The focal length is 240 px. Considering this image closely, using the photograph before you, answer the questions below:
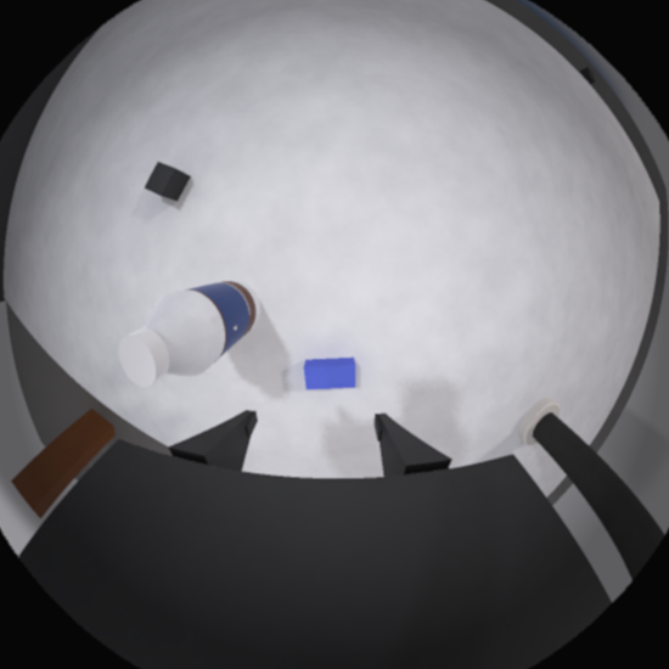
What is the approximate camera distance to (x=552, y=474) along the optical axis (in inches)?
14.25

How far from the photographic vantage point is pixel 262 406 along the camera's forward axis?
0.273 metres

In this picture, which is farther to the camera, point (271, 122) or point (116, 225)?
point (116, 225)

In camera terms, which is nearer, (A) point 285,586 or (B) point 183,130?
(A) point 285,586

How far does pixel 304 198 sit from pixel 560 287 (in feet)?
1.167

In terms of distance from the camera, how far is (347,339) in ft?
0.817

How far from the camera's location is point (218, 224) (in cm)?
21.2

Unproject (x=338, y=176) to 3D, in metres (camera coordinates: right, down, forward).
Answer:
(0.004, -0.154, 0.201)

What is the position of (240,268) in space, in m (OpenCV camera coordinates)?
(-0.096, -0.068, 0.226)

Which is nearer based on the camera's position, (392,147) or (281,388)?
(392,147)

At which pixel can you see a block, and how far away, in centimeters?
(330,374), 23.8 centimeters

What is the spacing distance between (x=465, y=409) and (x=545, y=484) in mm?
501

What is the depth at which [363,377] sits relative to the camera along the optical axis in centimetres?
26.2

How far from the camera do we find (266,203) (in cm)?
20.8

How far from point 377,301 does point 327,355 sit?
0.254 ft

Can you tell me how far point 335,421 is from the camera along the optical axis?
279 mm

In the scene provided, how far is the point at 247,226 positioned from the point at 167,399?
10.05 inches

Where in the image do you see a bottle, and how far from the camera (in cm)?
[189, 331], 12.3 cm

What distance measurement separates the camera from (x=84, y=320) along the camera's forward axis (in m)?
0.237
